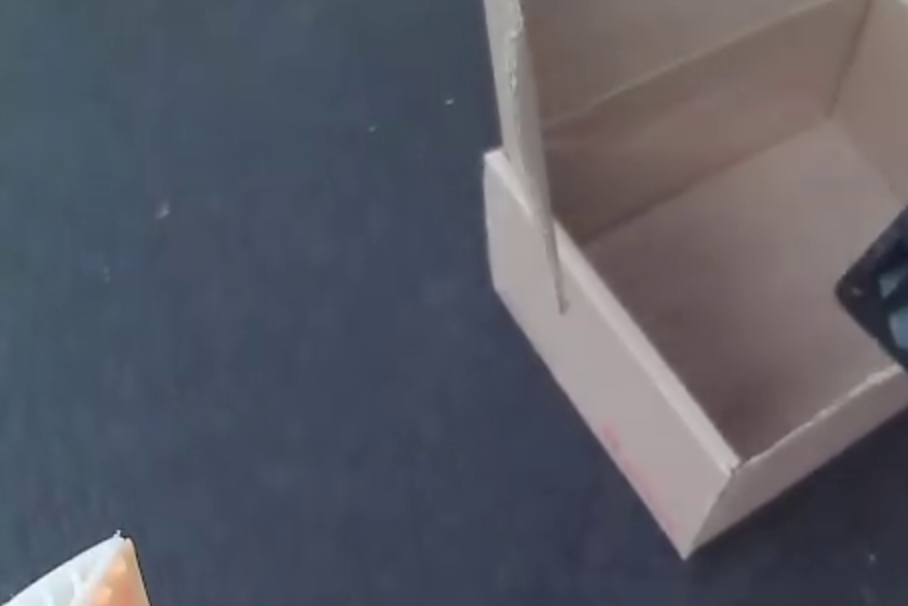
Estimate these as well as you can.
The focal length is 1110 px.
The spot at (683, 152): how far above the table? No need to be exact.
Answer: 3cm
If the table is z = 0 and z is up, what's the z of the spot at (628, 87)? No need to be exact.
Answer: 9cm
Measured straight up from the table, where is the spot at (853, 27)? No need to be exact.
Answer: 8cm
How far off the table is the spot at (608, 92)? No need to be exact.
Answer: 9cm
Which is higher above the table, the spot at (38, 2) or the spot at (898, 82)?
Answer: The spot at (898, 82)
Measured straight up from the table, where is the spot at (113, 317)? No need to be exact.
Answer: 0cm
